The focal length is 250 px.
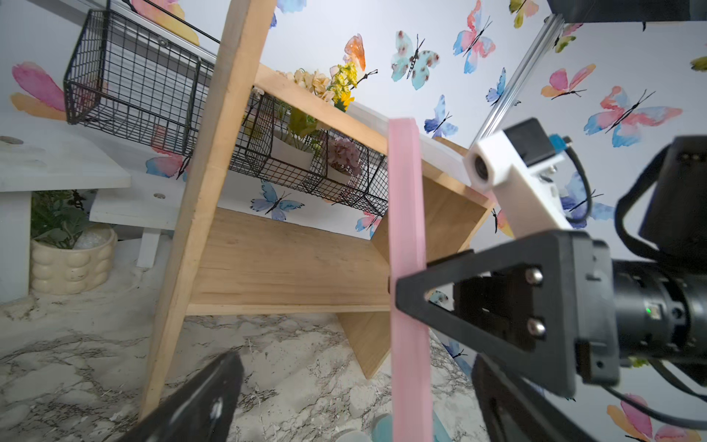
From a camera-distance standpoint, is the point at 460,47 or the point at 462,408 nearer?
the point at 462,408

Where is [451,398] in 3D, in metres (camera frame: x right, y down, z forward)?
(0.239, 0.408, 0.624)

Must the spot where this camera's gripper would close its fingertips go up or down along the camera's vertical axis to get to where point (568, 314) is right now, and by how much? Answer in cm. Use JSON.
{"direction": "up", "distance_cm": 1.9}

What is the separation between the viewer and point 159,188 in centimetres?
45.5

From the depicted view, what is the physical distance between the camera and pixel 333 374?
514mm

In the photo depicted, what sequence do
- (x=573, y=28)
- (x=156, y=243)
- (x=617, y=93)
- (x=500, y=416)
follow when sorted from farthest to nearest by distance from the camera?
(x=573, y=28) → (x=617, y=93) → (x=156, y=243) → (x=500, y=416)

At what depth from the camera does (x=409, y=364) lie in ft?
0.444

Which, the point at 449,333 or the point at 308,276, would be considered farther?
the point at 308,276

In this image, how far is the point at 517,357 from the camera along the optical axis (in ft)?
0.341

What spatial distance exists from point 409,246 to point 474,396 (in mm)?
736

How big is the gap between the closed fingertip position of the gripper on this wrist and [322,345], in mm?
515

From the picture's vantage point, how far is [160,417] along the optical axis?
6.4 cm

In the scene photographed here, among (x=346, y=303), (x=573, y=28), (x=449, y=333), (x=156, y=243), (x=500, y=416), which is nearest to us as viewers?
(x=500, y=416)

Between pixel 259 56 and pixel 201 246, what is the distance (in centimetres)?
14.9

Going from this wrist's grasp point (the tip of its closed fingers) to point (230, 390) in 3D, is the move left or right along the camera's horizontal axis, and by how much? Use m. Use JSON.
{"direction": "left", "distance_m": 0.047}

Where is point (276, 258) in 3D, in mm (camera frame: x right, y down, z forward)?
(-120, 46, 369)

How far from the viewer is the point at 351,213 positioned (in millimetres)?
798

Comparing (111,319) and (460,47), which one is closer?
(111,319)

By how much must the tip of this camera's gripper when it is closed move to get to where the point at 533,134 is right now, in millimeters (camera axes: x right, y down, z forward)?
(107, -102, 56)

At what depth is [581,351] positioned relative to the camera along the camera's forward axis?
98mm

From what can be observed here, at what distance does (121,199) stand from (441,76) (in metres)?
0.779

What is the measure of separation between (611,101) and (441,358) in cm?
77.0

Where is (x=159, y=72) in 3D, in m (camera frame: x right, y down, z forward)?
(-0.332, -0.241, 0.417)

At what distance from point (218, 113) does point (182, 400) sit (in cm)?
17.1

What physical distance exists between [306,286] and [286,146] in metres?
0.226

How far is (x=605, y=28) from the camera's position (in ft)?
2.110

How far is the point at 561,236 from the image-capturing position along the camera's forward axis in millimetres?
97
